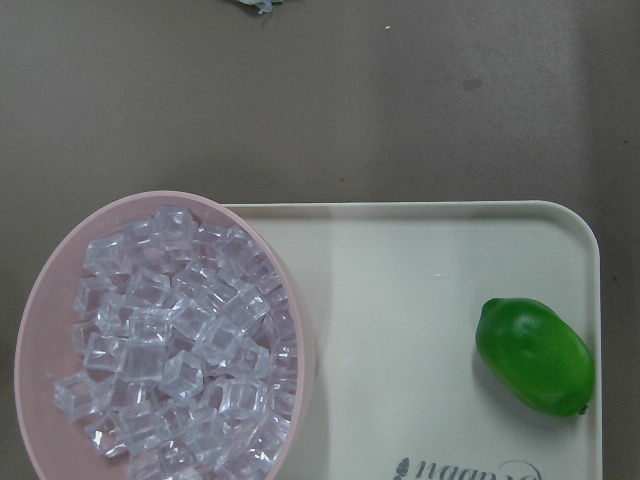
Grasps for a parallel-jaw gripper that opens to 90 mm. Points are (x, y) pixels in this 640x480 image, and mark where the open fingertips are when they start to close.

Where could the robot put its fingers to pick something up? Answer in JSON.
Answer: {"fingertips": [[489, 394], [576, 311]]}

